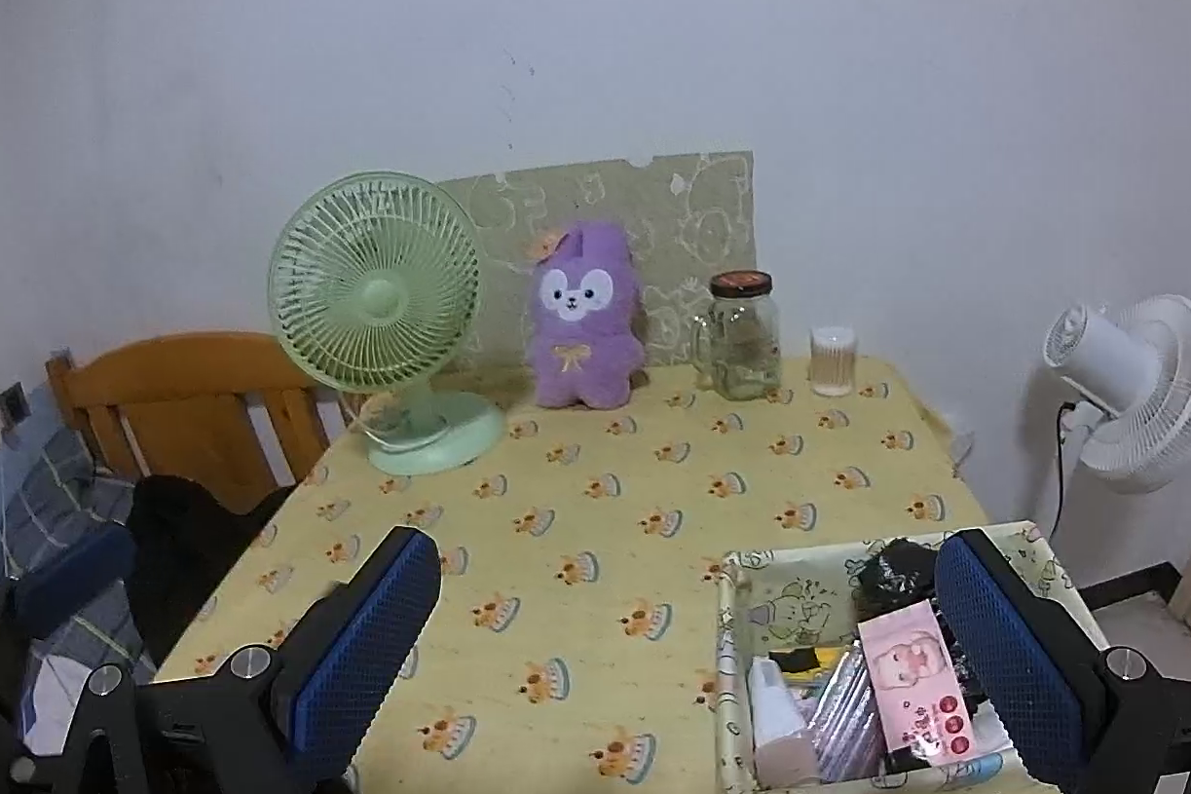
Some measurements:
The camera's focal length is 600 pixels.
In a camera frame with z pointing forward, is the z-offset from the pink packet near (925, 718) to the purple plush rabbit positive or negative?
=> Positive.
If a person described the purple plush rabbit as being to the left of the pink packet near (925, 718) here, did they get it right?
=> Yes.
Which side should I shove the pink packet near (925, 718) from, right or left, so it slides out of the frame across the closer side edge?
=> Left.
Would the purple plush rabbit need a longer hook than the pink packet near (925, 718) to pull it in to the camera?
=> Yes.
